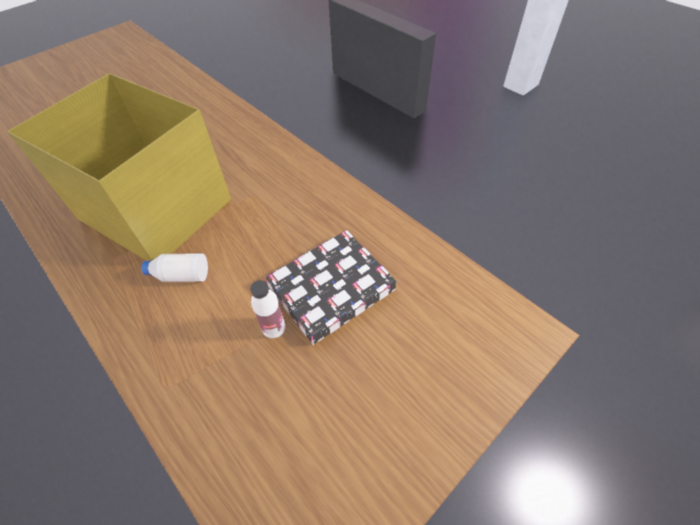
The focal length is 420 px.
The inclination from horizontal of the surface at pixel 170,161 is 90°.
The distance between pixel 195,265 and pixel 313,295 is 0.252m.
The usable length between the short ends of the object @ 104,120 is 0.276m.
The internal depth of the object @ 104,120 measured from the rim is 0.249m.
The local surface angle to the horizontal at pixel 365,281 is 0°.
